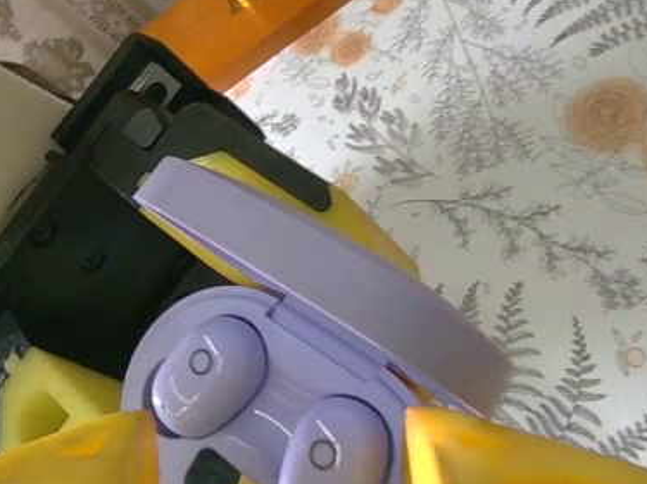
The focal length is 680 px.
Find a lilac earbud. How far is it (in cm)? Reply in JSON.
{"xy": [213, 374], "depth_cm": 10.8}
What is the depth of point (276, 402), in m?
0.11
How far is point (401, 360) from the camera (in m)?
0.08
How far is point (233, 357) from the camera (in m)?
0.11
